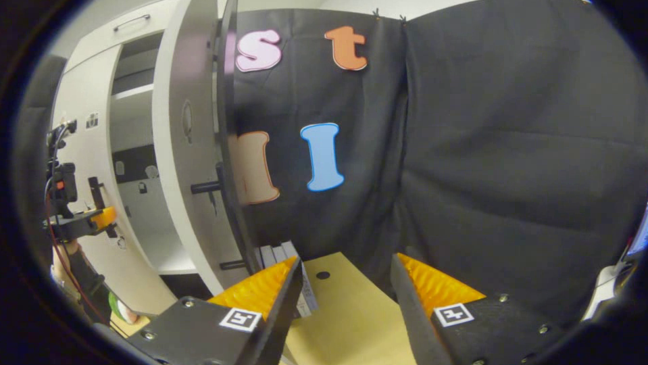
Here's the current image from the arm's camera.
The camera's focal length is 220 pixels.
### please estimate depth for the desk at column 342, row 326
396 mm

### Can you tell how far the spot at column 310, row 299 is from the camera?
445 mm

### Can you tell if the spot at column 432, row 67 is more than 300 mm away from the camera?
yes

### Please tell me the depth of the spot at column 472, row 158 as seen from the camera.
436 mm

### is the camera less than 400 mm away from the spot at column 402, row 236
no

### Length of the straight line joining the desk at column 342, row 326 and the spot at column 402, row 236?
406 mm

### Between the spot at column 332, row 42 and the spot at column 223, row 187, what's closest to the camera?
the spot at column 223, row 187

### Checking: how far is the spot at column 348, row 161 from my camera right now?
621 mm

